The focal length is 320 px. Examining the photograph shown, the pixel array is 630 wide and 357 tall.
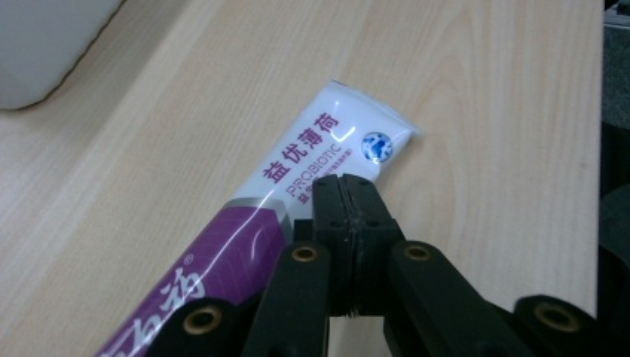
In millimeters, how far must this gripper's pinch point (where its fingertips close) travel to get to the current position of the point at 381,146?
28

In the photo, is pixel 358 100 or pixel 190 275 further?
pixel 358 100

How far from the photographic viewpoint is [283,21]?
17.1 centimetres

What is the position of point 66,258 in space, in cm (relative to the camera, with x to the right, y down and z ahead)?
(-10.0, 3.2, 12.8)

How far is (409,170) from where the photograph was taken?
13.0 cm

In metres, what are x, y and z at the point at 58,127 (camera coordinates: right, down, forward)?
(-0.125, -0.025, 0.155)

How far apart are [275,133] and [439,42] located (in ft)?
0.299

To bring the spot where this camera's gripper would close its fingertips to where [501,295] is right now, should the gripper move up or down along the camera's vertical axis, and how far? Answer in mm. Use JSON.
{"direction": "down", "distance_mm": 32}

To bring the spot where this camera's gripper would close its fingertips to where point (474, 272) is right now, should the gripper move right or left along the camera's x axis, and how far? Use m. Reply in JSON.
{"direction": "right", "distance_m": 0.046}

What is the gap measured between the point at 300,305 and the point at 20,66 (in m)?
0.171

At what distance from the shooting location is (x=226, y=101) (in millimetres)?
152

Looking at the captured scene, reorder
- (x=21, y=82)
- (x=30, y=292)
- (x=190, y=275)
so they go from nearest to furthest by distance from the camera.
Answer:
(x=190, y=275) → (x=30, y=292) → (x=21, y=82)

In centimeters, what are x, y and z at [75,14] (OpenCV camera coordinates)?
(-11.9, -8.1, 15.8)

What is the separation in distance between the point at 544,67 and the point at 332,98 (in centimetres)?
9.9

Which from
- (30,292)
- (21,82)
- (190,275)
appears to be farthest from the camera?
(21,82)

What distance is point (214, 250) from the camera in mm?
96

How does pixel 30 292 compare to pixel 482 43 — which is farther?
pixel 482 43

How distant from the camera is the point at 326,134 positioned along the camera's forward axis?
126 mm

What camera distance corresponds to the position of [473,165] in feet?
0.422

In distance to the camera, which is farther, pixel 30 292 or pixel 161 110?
pixel 161 110

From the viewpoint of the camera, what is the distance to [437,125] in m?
0.137

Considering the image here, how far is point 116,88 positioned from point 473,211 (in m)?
0.175

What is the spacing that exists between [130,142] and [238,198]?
0.075 meters

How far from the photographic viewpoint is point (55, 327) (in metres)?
0.117

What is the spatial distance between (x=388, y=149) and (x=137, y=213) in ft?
0.346

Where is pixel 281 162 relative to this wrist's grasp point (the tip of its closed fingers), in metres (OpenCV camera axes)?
(-0.022, -0.013, 0.010)

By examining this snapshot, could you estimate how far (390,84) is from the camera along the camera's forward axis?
14.8 cm
